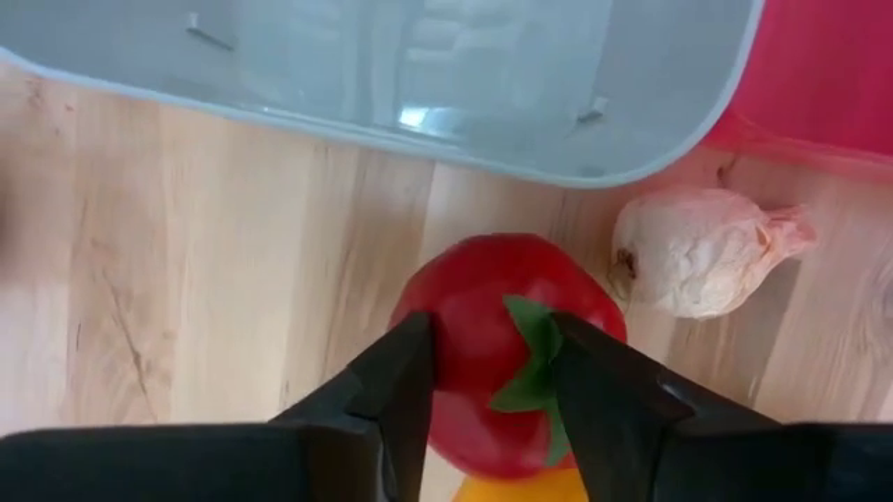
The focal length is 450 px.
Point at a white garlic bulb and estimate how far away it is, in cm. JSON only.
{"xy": [699, 246], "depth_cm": 11.9}
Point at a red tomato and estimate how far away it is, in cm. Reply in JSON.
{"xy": [497, 265], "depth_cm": 10.7}
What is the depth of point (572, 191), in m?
0.154
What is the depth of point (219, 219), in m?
0.163
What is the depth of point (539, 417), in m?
0.101
